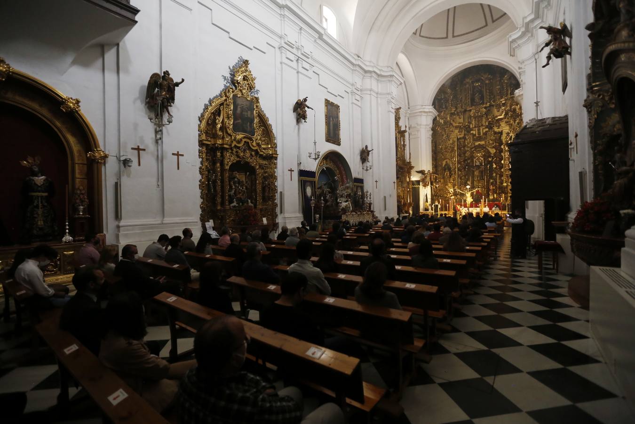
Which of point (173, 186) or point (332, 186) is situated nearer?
point (173, 186)

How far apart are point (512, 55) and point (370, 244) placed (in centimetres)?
1914

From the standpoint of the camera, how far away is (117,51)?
712 cm

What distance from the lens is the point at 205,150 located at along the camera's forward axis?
926cm

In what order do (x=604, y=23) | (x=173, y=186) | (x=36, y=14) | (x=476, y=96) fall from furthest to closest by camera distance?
(x=476, y=96), (x=173, y=186), (x=36, y=14), (x=604, y=23)

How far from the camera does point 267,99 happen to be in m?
11.4

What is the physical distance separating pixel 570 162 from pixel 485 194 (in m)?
16.0

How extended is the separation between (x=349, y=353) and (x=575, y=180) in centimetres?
735

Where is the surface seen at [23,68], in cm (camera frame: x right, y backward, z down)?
(-525, -583, -257)

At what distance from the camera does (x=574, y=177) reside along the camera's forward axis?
732cm

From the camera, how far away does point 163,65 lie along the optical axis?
800 cm

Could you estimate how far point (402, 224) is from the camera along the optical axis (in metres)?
11.6

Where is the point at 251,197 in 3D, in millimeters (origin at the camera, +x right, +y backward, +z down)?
(-2188, -10797, -475)

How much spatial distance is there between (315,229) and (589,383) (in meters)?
8.55

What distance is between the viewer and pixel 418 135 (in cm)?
2439

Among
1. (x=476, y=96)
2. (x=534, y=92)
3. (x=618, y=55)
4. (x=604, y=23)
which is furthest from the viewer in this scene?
(x=476, y=96)

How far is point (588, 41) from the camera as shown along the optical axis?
5.84 metres

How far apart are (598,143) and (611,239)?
2583 mm

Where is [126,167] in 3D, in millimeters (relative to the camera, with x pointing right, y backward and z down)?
(-4214, -7188, -980)

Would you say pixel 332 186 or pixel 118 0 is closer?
pixel 118 0

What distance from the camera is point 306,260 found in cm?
332

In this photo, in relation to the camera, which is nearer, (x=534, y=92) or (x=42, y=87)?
(x=42, y=87)

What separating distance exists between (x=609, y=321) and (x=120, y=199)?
26.4ft
